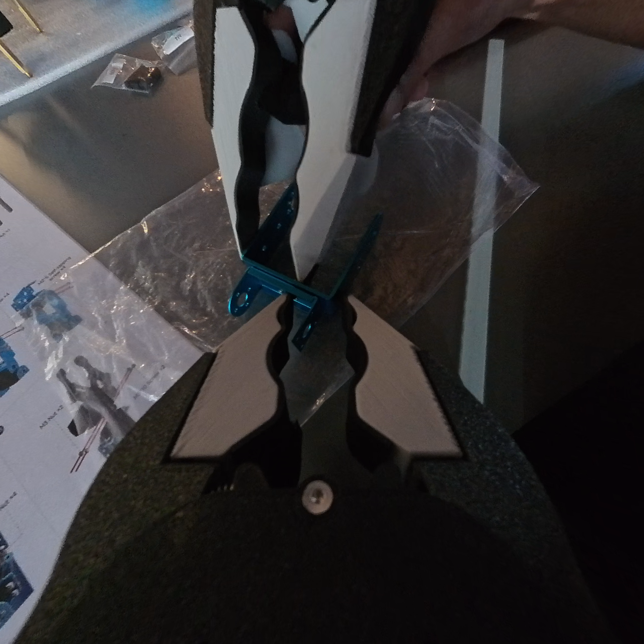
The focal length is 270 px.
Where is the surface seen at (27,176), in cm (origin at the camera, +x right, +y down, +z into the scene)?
(-23.2, -11.4, 21.3)

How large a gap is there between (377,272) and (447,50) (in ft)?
0.349

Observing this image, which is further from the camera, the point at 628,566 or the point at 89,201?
the point at 89,201

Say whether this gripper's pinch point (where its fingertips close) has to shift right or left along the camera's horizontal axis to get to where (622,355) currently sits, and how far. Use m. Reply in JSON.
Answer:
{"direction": "right", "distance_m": 0.152}

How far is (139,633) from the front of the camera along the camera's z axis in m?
0.037

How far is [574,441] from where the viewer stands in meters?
0.127

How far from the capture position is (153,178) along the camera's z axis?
0.665 ft

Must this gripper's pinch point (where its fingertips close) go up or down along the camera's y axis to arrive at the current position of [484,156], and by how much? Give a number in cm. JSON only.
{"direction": "up", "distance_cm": 9.9}

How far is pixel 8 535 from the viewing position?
13.2 cm

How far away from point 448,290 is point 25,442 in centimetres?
24.9

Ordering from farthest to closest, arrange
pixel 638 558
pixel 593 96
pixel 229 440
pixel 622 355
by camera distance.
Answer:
pixel 593 96, pixel 622 355, pixel 638 558, pixel 229 440

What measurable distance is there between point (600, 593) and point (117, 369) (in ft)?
0.817

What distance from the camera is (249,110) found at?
0.390 ft

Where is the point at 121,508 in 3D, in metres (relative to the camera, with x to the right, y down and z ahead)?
(-0.039, 0.037, 0.053)

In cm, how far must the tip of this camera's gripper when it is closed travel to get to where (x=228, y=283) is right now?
6.2

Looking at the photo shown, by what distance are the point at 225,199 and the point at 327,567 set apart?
206mm

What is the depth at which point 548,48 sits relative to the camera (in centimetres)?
21.5

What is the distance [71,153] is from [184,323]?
18.9 centimetres

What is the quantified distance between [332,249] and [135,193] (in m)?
0.154

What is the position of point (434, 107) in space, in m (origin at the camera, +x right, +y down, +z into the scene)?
(0.085, -0.163, 0.204)

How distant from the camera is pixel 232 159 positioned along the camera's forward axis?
126mm

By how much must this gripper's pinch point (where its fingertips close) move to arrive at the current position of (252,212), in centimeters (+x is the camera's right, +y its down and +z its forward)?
(-3.7, -4.3, -1.0)

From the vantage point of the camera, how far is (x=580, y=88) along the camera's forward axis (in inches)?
7.84

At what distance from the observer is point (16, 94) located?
0.245 metres

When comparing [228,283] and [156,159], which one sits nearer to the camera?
[228,283]

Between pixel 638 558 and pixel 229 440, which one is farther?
pixel 638 558

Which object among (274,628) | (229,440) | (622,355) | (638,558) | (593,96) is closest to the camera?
(274,628)
